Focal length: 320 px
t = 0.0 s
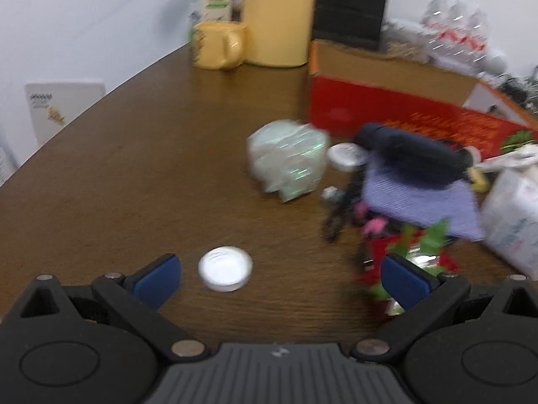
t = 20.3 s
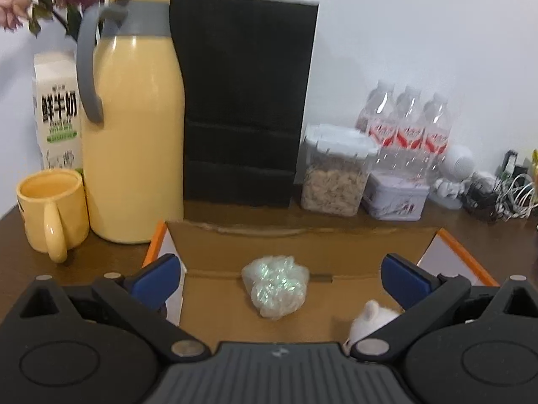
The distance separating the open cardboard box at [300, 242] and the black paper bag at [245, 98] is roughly 237 millimeters.
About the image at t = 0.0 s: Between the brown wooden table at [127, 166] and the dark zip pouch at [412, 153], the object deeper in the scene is the brown wooden table.
